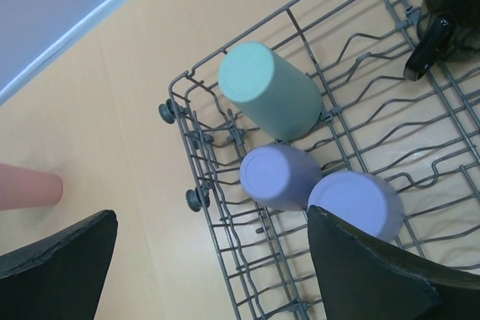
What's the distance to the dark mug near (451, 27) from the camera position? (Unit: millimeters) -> 279 mm.
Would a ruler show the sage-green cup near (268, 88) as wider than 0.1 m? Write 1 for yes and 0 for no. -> 0
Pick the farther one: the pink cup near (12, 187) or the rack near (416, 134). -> The pink cup.
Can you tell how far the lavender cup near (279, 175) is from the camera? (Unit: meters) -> 0.309 m.
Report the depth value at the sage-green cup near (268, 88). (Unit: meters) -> 0.302 m.
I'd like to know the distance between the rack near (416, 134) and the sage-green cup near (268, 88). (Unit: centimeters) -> 18.4 cm.
